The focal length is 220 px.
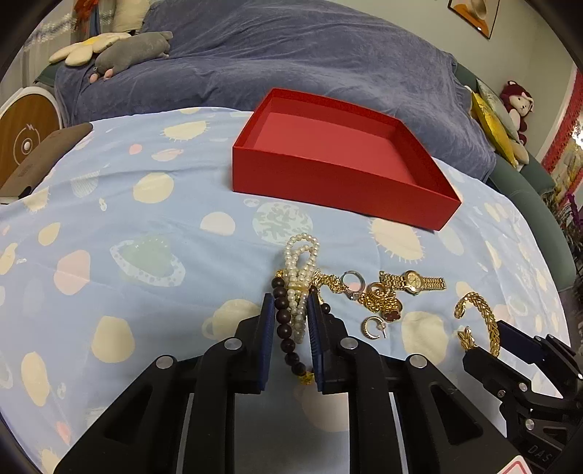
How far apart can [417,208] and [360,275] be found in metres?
0.10

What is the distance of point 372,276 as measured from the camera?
178 millimetres

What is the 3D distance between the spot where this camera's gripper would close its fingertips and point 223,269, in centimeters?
5.8

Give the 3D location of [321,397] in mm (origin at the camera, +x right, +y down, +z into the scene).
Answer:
(18, 93, 114)

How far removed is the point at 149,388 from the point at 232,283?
0.10 meters

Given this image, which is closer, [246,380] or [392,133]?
[246,380]

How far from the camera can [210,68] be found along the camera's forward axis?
1.983 ft

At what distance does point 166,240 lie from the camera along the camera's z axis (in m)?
0.16

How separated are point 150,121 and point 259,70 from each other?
55.4 centimetres

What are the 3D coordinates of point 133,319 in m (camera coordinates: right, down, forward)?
(-0.106, 0.049, 0.117)

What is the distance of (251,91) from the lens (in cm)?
62.9

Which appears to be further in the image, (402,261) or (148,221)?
(402,261)

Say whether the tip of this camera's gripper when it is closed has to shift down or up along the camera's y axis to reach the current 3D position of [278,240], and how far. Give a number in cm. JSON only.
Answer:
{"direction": "up", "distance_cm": 3.9}

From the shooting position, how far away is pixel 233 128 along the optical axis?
286 mm

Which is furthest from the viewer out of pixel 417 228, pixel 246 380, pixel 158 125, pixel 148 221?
pixel 158 125

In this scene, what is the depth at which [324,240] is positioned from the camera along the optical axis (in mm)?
192

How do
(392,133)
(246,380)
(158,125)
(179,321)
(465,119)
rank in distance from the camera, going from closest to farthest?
(246,380) < (179,321) < (158,125) < (392,133) < (465,119)

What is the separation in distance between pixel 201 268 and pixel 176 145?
0.19m

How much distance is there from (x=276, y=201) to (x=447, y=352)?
208 mm

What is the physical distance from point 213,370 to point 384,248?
0.596 ft

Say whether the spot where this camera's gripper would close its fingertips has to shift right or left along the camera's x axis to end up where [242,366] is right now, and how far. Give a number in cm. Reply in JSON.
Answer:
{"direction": "left", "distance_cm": 1.8}

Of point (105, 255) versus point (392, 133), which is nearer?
point (105, 255)

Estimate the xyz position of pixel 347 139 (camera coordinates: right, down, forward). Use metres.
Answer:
(0.089, -0.171, 0.329)

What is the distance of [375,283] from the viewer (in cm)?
17.3

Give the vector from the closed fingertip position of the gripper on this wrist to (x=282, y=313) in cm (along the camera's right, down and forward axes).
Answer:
(-0.6, 0.3, -0.7)

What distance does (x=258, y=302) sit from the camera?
0.481ft

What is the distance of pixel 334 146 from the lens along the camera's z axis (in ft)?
1.00
